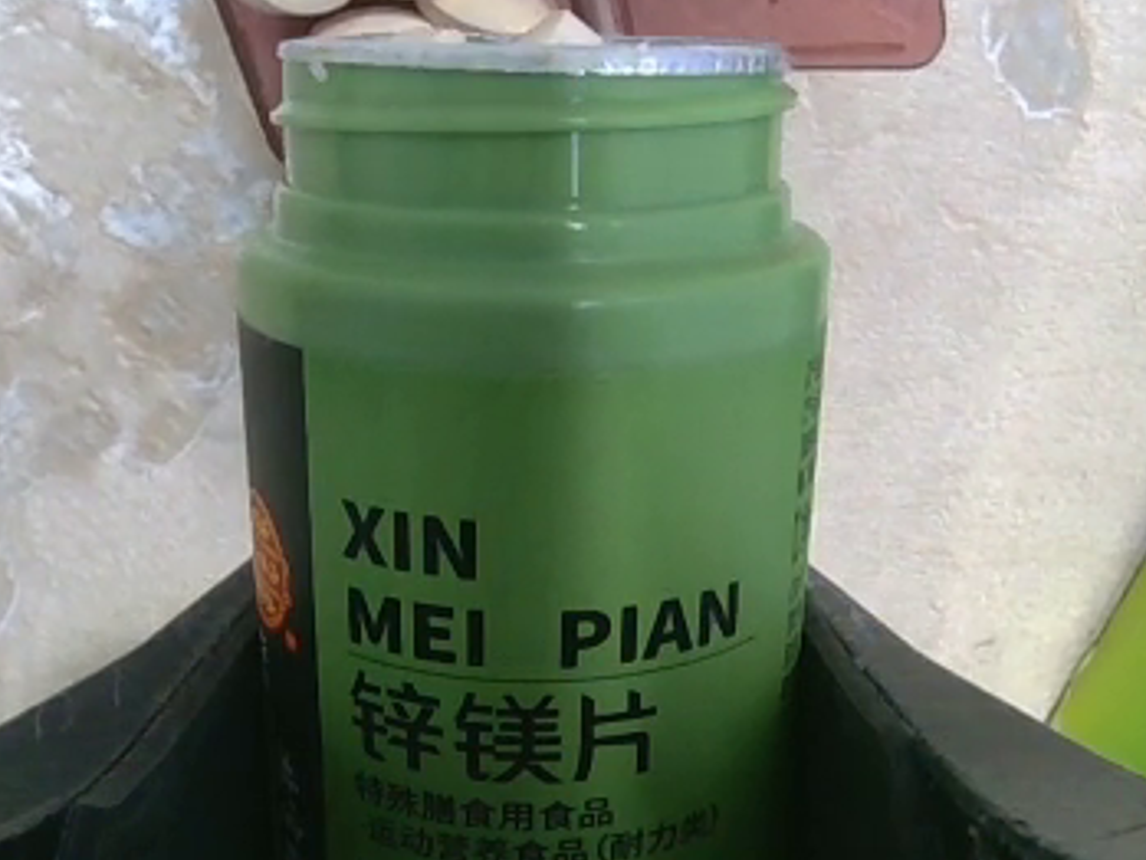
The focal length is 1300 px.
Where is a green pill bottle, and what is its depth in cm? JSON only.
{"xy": [536, 280], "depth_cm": 8.7}
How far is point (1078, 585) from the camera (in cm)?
23.1
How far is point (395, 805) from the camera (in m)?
0.100
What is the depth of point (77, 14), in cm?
15.4
